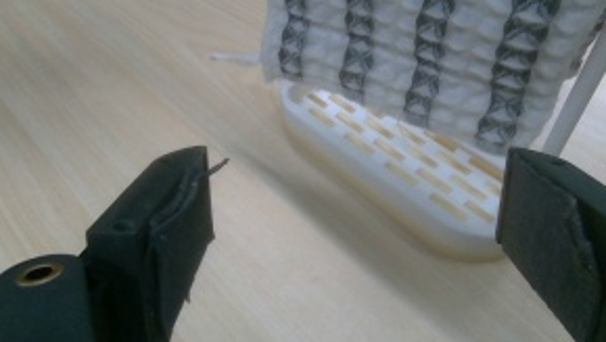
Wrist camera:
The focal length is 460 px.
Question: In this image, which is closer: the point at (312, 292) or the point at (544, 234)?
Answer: point at (544, 234)

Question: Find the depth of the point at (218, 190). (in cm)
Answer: 26.8

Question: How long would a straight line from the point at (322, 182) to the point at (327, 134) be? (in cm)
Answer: 2.9

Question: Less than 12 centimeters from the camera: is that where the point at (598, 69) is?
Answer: No.

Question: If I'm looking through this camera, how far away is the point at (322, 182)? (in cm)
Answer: 26.7

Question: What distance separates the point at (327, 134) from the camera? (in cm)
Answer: 25.7

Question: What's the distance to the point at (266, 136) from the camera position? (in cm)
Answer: 29.3

